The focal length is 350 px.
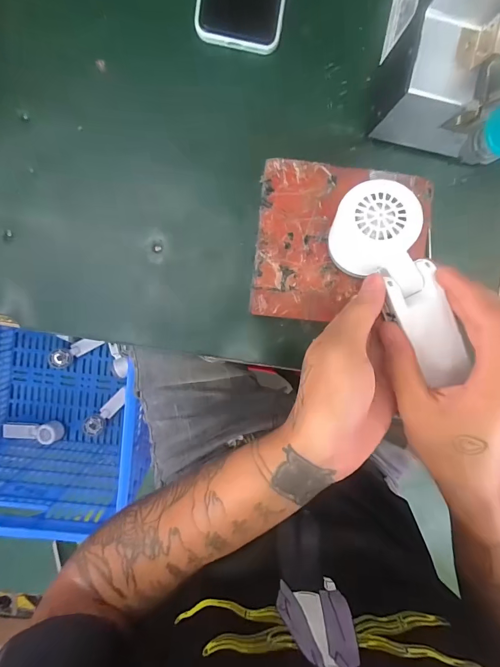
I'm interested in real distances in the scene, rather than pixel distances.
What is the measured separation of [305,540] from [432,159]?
1.203 feet

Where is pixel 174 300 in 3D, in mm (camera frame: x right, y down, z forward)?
(-72, -32, 339)

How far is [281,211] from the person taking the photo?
29.4 centimetres

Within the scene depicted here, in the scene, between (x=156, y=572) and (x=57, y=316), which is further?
(x=57, y=316)

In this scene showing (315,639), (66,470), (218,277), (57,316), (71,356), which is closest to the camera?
(315,639)

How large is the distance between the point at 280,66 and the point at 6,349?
1021 mm

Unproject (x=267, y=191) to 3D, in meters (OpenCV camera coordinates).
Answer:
(0.014, -0.117, 0.293)

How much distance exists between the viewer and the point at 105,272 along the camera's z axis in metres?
0.319

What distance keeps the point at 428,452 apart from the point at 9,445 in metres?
1.129

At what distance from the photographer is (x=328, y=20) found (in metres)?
0.322

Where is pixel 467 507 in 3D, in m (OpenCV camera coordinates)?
(0.155, 0.123, 0.252)

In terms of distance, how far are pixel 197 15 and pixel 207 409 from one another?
0.424 m

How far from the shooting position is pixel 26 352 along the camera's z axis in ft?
3.405

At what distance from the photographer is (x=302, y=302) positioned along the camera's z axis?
11.97 inches

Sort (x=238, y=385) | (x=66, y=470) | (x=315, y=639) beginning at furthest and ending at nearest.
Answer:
(x=66, y=470) > (x=238, y=385) > (x=315, y=639)

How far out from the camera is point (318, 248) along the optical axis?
0.300 metres

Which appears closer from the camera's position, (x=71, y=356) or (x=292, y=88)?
(x=292, y=88)

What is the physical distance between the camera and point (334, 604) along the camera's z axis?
25.2cm

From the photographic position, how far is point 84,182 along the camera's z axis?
31.9 centimetres

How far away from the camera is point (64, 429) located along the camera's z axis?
3.404 ft

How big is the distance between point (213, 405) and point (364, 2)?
464 millimetres

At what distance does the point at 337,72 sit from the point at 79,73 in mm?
232
